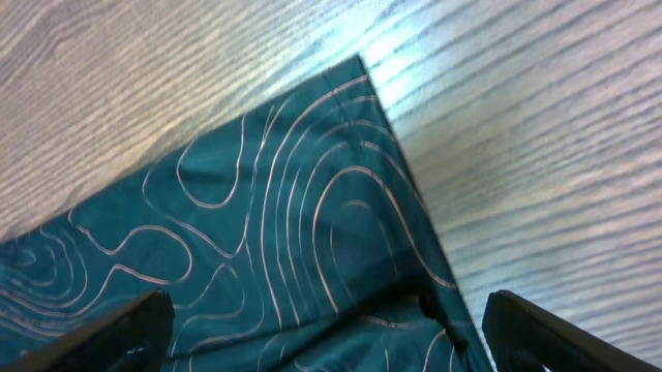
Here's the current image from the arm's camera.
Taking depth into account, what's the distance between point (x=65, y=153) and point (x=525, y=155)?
Measured point to point, point (x=65, y=153) and point (x=525, y=155) are 11.2 inches apart.

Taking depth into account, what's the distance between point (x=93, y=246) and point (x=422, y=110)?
Measured point to point, point (x=93, y=246) and point (x=422, y=110) are 9.5 inches apart.

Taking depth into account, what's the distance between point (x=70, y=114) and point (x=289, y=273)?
Measured point to point, point (x=70, y=114) and point (x=289, y=273) are 7.1 inches apart.

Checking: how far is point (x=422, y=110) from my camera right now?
The distance between the lens and point (x=422, y=110) is 6.8 inches.

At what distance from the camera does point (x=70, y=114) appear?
The photo places point (x=70, y=114) at a depth of 8.7 inches.

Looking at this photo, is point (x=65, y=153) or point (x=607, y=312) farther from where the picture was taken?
In terms of distance to the camera, between point (x=65, y=153) and point (x=607, y=312) the larger belongs to point (x=65, y=153).

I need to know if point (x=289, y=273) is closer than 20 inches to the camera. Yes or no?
Yes

